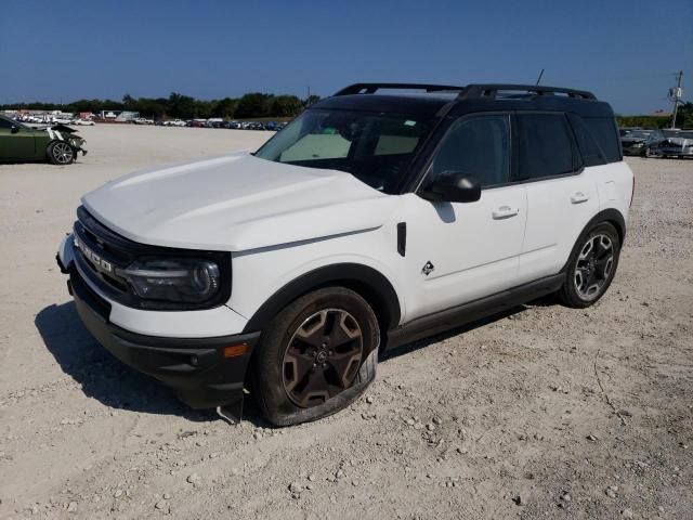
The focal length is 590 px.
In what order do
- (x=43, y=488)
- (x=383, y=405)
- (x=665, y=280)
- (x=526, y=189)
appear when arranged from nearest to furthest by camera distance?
1. (x=43, y=488)
2. (x=383, y=405)
3. (x=526, y=189)
4. (x=665, y=280)

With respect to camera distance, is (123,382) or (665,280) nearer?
(123,382)

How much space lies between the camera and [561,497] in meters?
2.82

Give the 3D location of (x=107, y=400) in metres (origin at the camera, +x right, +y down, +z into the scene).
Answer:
(-1.41, 0.83, 3.49)

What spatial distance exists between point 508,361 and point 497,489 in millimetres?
1509

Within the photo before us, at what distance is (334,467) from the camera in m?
2.98

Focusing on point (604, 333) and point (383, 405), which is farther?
point (604, 333)

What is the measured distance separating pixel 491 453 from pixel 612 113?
3.57 metres

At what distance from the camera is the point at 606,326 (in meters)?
4.97

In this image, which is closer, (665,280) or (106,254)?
(106,254)

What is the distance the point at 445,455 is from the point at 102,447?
5.85 ft

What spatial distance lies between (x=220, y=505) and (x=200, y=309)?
2.95ft

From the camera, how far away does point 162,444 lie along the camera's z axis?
10.2 feet

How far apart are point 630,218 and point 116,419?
8924 millimetres

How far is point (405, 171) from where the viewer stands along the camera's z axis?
11.7ft

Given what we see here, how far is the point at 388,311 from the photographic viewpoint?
3.50 metres

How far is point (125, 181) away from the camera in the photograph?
3.91m

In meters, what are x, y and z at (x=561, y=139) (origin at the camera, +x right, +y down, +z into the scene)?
(1.69, -0.95, 4.67)

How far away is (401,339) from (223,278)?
1.32 metres

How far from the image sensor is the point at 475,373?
4.05 metres

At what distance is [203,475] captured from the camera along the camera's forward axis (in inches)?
114

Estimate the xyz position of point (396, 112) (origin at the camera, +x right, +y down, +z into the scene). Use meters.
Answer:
(0.34, -1.01, 4.04)

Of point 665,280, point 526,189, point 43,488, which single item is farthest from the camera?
point 665,280
